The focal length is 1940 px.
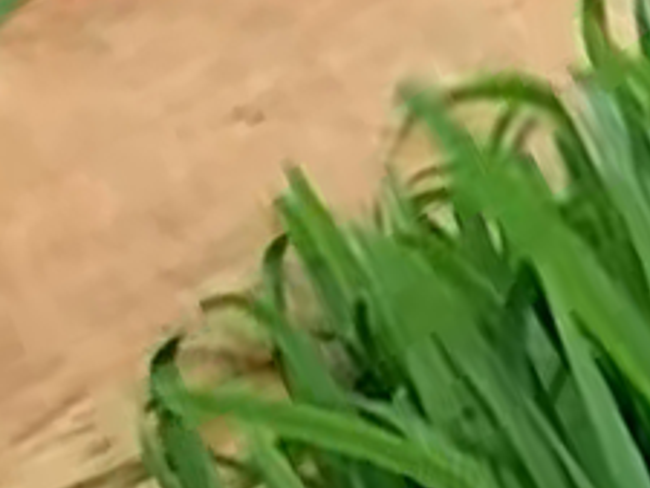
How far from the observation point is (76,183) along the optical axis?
0.535m

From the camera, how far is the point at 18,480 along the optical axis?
1.476 feet

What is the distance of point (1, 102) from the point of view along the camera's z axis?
55.5 centimetres

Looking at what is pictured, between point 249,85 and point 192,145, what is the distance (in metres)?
0.034

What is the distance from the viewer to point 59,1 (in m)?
0.598

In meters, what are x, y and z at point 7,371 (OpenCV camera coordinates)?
(-0.079, 0.032, 0.477)

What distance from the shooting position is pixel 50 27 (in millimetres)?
586

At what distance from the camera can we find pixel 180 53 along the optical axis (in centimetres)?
58.4

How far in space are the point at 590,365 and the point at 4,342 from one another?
0.192 meters

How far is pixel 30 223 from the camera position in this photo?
0.519m

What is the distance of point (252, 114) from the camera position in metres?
0.572

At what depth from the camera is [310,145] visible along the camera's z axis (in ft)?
1.880

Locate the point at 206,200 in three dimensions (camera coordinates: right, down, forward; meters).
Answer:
(-0.033, -0.012, 0.540)

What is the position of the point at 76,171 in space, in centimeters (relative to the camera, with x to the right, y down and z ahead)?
(-6.9, -2.0, 53.9)
